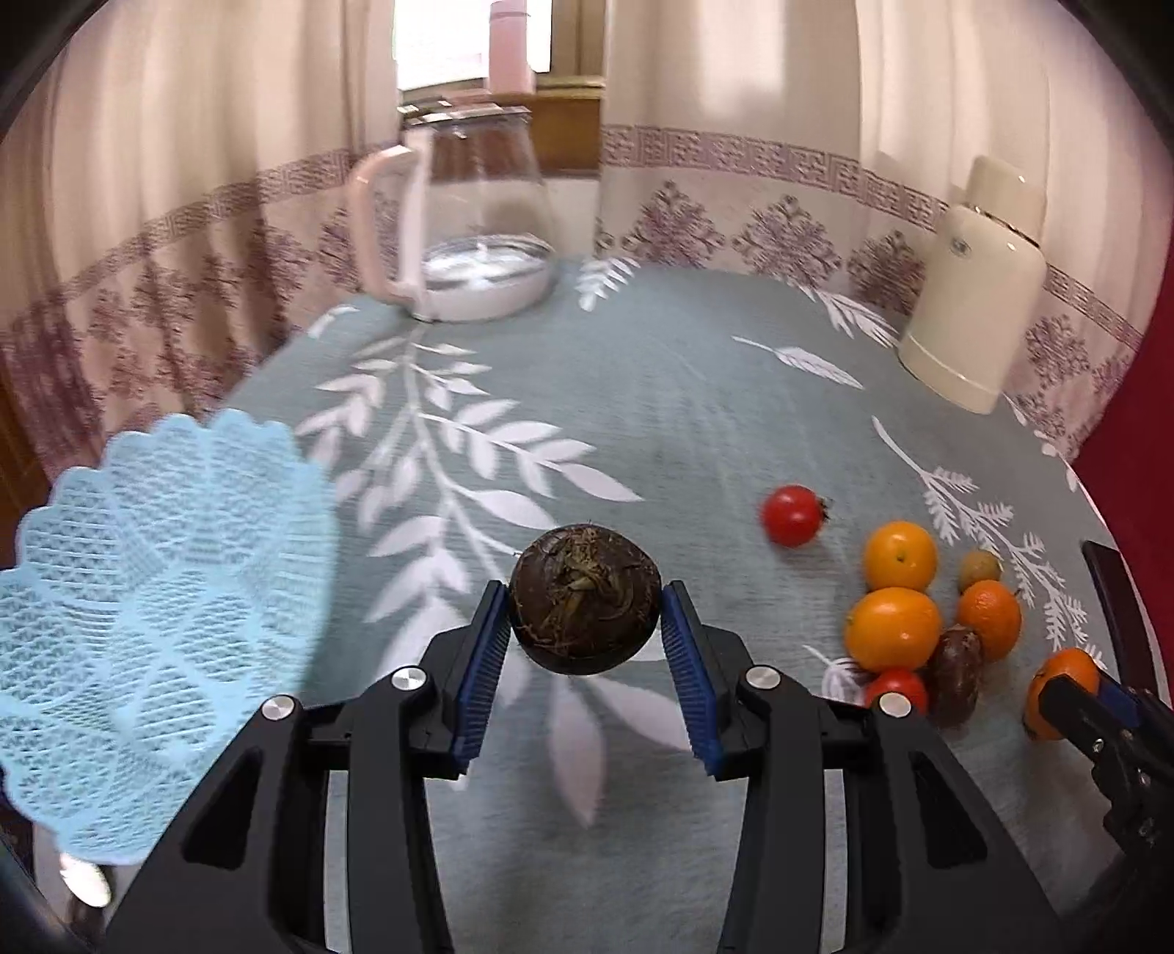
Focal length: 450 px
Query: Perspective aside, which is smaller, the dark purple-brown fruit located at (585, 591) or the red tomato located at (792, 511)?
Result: red tomato
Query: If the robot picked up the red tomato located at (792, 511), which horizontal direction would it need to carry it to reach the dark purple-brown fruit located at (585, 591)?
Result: left
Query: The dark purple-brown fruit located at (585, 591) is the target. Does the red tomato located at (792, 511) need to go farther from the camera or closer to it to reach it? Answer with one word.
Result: closer
